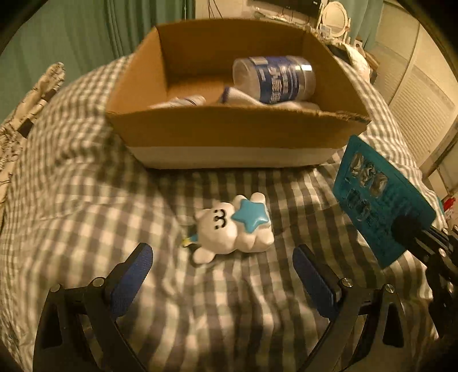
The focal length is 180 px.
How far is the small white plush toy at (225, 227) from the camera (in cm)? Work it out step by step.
True span ≈ 4.2 cm
Edges: (220, 202), (231, 252)
Span in the image = √((231 - 220)² + (252 - 202)²) = 51 px
Depth = focal length × true span / span in the image = 180 × 4.2 / 51 = 14.8 cm
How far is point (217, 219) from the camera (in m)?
0.14
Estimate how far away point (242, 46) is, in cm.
18.9
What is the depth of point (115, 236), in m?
0.11
